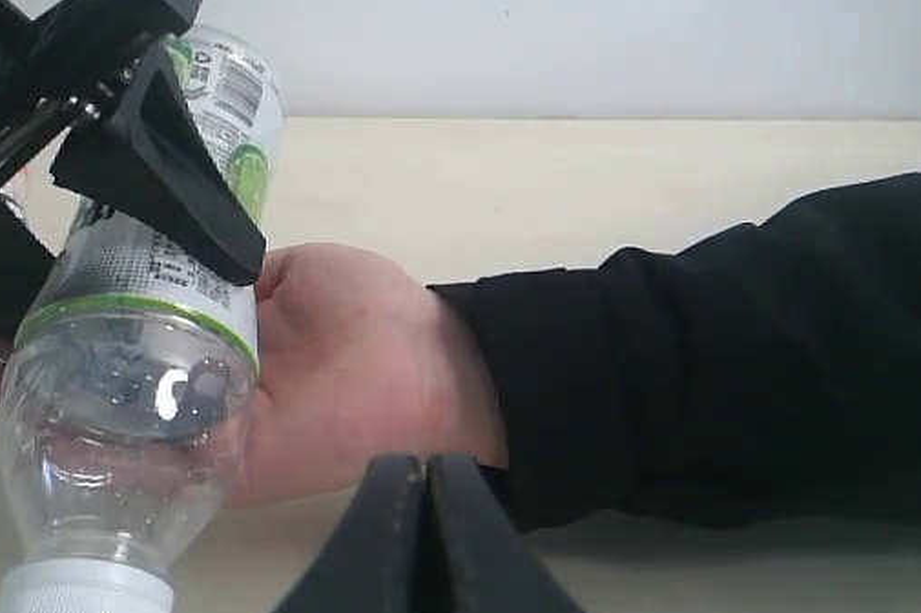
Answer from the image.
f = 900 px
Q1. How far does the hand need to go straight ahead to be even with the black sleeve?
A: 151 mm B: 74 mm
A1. A: 151 mm

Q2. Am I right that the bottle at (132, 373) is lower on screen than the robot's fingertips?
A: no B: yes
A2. A: no

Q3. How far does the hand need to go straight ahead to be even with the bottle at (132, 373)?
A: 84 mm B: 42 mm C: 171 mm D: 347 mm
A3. A: 84 mm

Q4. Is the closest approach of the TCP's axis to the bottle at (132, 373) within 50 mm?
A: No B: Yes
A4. A: No

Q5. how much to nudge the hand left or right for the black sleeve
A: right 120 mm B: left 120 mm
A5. A: right 120 mm

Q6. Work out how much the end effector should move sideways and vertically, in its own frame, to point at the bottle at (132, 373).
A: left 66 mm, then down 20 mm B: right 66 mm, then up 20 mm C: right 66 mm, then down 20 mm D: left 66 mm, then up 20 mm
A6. A: left 66 mm, then down 20 mm

